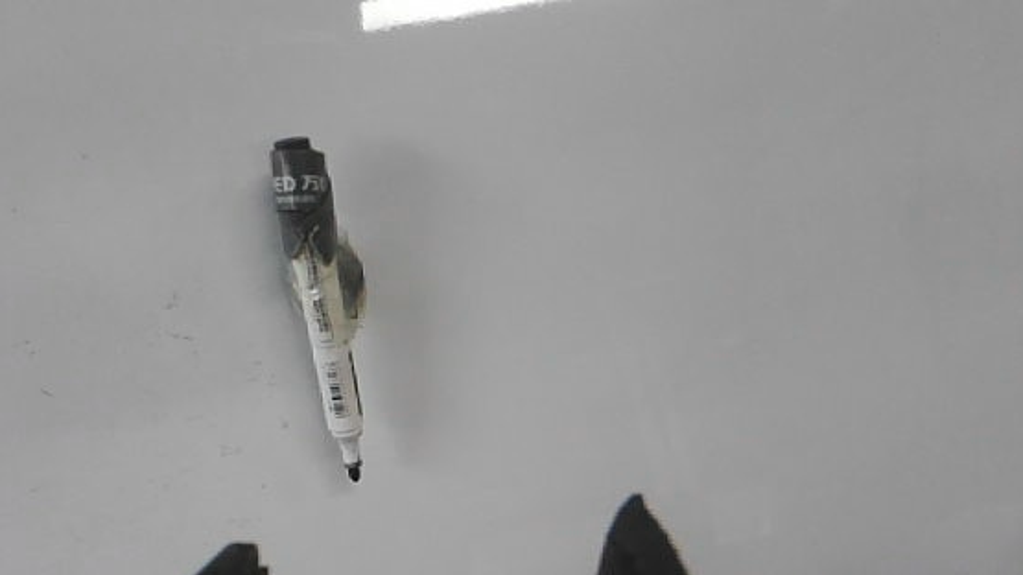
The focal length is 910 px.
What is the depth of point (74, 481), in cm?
37.1
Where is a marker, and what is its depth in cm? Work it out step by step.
Position in the image: (325, 268)
Opposite edges: (292, 139), (363, 419)
Apparent size = sqrt((363 - 292)^2 + (419 - 139)^2) = 289 px
Physical size: about 10.8 cm
Depth = focal length * physical size / apparent size = 910 * 10.8 / 289 = 34.0 cm
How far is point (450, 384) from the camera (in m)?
0.374
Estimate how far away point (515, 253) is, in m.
0.357
